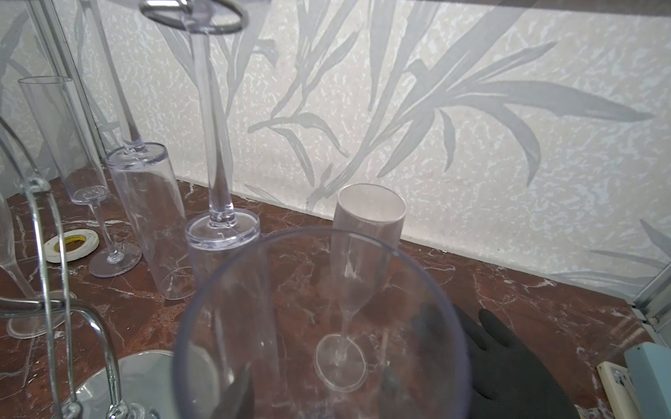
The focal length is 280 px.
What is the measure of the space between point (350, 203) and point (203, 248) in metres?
0.111

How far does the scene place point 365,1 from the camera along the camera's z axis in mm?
421

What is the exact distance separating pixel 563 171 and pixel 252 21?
0.550m

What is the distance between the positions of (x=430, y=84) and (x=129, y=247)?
54.4cm

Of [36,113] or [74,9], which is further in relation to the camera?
[74,9]

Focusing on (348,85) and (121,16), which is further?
(121,16)

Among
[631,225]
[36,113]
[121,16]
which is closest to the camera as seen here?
[36,113]

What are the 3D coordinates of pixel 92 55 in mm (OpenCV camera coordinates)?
(-534, -316, 572)

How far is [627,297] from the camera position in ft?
1.681

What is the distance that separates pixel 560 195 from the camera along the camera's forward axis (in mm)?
478

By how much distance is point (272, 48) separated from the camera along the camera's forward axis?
48.2 centimetres

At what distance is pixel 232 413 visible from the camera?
0.222ft

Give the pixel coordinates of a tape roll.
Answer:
(72,246)

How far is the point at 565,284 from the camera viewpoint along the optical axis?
489mm

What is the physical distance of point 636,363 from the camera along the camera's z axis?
32.5cm

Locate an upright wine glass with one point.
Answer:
[202, 313]

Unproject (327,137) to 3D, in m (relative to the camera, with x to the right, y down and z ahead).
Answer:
(-0.019, -0.128, 0.531)

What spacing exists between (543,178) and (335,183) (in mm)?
346

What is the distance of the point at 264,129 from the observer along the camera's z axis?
0.556 metres
